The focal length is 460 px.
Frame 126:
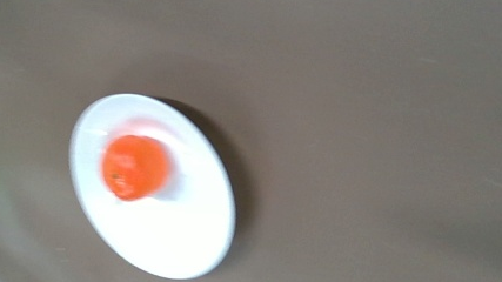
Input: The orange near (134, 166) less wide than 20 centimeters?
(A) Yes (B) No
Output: A
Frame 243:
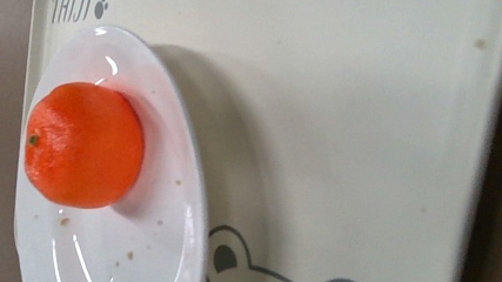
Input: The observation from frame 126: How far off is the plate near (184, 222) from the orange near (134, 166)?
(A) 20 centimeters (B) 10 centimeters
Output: B
